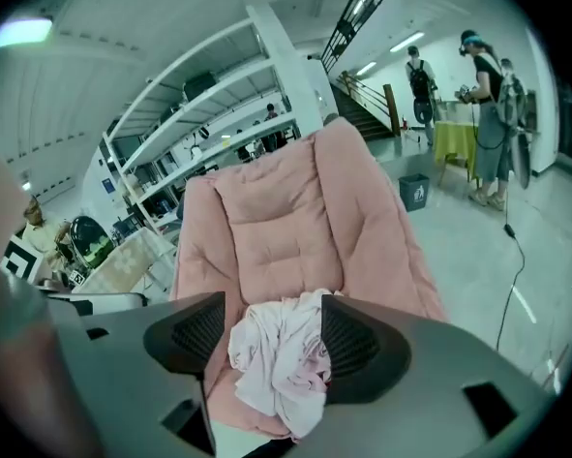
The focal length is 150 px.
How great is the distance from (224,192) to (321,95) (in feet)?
11.097

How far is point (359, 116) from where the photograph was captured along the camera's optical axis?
9.737 feet

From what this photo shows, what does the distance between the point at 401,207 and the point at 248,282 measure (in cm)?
47.3

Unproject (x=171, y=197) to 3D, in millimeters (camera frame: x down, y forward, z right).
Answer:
(-451, 1701, -1619)

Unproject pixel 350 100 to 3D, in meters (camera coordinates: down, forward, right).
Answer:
(-3.500, 3.051, 1.852)

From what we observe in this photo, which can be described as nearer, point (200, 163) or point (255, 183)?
point (255, 183)

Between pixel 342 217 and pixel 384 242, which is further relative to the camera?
pixel 342 217

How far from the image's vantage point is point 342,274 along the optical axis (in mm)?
400

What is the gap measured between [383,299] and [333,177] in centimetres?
30.5

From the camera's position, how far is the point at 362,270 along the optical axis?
0.293m

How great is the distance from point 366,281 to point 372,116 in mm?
4484

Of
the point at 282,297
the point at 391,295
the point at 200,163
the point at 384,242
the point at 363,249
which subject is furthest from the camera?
the point at 200,163

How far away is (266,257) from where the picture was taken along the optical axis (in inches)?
18.68

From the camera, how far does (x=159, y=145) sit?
3.582 ft

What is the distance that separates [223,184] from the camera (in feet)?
1.535

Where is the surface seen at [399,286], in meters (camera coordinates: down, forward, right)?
(0.099, 0.212, 0.196)

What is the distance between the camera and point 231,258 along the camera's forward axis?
47.3cm

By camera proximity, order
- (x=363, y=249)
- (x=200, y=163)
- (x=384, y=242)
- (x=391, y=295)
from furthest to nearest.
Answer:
(x=200, y=163) → (x=363, y=249) → (x=384, y=242) → (x=391, y=295)

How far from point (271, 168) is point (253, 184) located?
0.076 m

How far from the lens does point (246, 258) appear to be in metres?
0.478

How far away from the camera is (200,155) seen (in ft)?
3.264

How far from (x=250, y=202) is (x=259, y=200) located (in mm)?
34

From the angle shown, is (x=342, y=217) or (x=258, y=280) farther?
(x=258, y=280)
